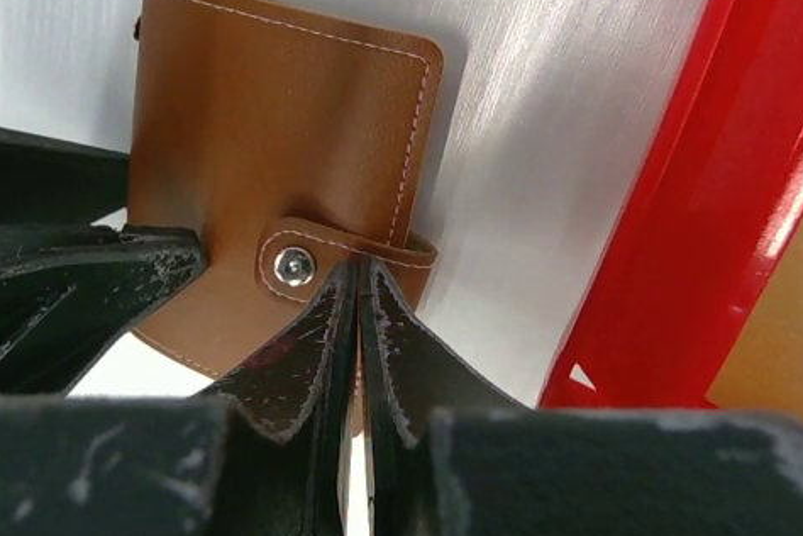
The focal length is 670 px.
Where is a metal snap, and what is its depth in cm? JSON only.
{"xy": [295, 263], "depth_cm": 15.6}
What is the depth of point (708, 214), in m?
0.098
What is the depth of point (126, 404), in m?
0.034
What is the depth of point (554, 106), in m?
0.140
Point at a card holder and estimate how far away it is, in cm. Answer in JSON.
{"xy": [283, 117], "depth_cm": 15.2}
